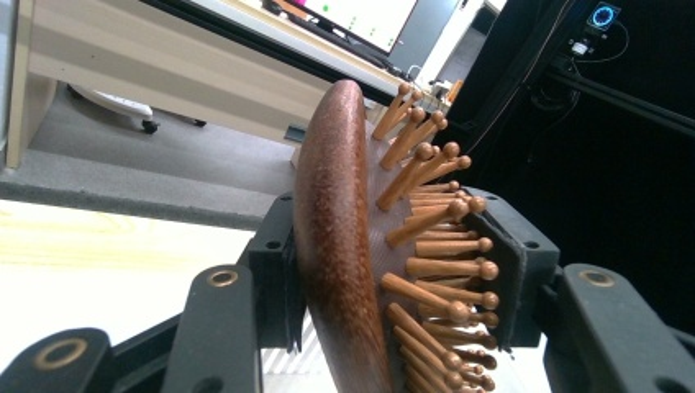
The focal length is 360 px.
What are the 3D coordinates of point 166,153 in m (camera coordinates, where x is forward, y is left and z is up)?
(1.560, 0.801, 0.192)

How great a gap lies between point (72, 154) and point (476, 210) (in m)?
1.560

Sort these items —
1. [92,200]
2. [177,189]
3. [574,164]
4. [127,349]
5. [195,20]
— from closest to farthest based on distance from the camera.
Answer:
[127,349] → [195,20] → [92,200] → [574,164] → [177,189]

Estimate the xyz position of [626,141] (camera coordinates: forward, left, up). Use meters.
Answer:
(1.095, -0.865, 0.171)

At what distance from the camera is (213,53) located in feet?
3.704

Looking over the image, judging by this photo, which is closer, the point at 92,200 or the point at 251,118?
the point at 92,200

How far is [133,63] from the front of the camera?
42.01 inches

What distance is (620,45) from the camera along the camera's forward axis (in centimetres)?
114.7

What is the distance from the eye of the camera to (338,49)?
4.388 ft

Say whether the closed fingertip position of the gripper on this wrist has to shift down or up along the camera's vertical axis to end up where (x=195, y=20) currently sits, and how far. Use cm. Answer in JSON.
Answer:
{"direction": "up", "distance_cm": 40.4}

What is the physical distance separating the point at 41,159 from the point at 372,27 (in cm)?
136.7

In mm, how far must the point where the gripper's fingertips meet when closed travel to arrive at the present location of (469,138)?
1304

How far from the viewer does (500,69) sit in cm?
123.1

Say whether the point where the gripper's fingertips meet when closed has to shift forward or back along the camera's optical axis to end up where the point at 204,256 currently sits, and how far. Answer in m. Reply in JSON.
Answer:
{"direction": "forward", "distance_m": 0.207}

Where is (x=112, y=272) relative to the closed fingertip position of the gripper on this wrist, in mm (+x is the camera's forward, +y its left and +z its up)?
(150, 186, -49)

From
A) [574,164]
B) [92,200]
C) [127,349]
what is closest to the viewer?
[127,349]

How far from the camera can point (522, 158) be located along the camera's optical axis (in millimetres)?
1364

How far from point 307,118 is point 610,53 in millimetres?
1070

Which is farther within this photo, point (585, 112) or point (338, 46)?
point (338, 46)

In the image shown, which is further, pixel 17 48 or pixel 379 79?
pixel 379 79

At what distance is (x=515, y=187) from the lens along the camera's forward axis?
1.377 metres

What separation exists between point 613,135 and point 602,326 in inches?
53.46

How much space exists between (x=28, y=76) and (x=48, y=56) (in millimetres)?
103

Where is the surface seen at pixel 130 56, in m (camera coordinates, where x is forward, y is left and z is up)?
(1.053, 0.651, 0.419)

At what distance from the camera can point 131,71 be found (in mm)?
1080

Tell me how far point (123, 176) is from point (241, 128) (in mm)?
464

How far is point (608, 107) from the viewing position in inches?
44.65
